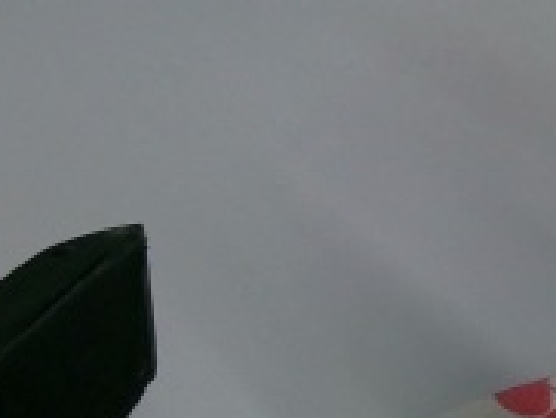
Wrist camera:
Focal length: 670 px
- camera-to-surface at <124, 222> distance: 21.0 cm
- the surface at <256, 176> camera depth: 20.1 cm
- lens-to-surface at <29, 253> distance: 21.3 cm
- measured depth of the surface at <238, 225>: 19.3 cm
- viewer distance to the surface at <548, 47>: 19.0 cm
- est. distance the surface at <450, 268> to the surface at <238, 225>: 6.2 cm
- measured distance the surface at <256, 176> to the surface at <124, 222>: 4.2 cm
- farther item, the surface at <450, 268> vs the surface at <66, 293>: the surface at <450, 268>
